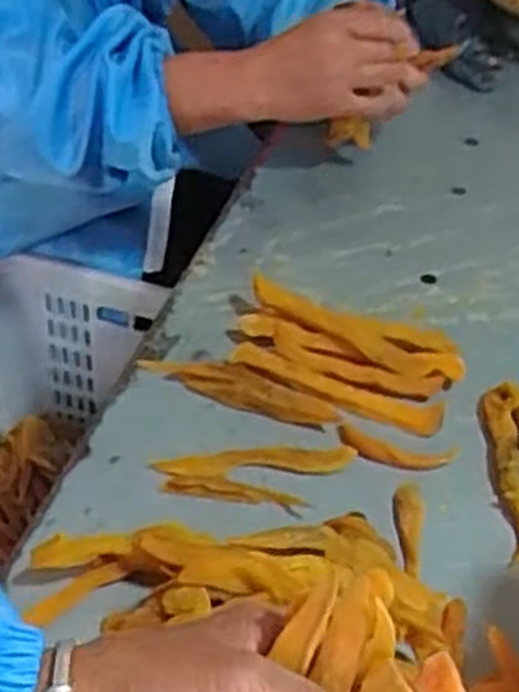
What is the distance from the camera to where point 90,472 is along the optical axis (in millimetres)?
671

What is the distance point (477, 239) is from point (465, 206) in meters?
0.06

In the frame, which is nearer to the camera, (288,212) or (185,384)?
(185,384)

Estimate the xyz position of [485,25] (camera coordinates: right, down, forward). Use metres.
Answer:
(0.261, -0.364, 1.199)

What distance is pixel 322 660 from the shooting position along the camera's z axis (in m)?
0.33

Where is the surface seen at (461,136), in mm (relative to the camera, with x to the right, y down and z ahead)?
(210, -214, 1063)

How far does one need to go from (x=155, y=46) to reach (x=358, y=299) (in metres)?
0.29

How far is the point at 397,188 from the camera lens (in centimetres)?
96.5

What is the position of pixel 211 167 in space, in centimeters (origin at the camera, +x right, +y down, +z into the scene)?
(-5.8, -21.2, 123.1)

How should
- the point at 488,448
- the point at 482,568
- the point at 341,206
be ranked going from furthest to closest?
the point at 341,206
the point at 488,448
the point at 482,568

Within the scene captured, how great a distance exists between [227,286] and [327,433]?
0.19m

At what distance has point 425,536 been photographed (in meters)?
0.65

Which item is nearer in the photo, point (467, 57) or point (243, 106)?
point (243, 106)

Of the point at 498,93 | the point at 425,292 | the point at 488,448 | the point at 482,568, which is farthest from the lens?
the point at 498,93

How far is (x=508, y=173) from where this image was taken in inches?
40.21

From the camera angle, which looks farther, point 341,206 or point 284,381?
point 341,206

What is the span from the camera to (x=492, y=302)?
848mm

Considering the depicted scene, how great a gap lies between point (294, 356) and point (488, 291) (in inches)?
8.03

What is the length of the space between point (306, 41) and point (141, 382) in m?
0.34

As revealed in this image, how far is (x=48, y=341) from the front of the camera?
3.921 ft

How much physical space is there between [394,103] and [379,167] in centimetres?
6.5

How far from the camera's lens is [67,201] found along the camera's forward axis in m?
1.12

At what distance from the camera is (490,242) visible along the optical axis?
0.91 m
